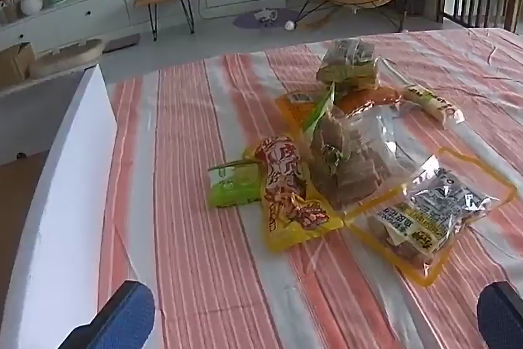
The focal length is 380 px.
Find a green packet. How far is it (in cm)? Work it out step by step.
Location: (234, 182)
Edges: (210, 186), (261, 180)
Size in the image = √((261 - 210)² + (186 - 180)²) = 51 px
Physical size ≈ 5.1 cm
Depth = focal length · physical size / size in the image = 380 · 5.1 / 51 = 38.0 cm
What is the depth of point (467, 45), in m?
0.697
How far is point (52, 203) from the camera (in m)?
0.225
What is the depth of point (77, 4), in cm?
218.0
